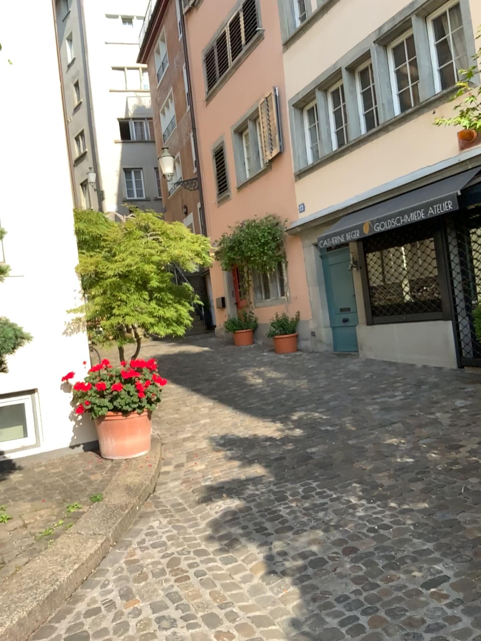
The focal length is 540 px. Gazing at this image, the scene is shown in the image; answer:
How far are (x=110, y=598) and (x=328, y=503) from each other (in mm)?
1488

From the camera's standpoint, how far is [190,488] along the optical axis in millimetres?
4012

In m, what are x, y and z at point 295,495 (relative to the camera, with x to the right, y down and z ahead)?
(0.37, 1.21, 3.66)

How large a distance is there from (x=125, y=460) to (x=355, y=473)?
2052 mm

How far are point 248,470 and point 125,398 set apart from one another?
126 centimetres

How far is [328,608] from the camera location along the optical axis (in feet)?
7.83

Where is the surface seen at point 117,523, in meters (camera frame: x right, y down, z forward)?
(-0.79, 1.31, 3.44)

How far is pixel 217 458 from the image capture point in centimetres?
465

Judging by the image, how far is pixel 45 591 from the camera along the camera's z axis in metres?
2.58

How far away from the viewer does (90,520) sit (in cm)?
342

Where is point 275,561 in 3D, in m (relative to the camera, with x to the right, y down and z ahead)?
(0.18, 1.28, 2.84)

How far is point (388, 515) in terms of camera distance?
10.5ft

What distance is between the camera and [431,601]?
234 cm

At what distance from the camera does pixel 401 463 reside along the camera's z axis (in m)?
4.03

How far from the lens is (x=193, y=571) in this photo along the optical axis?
2.82m
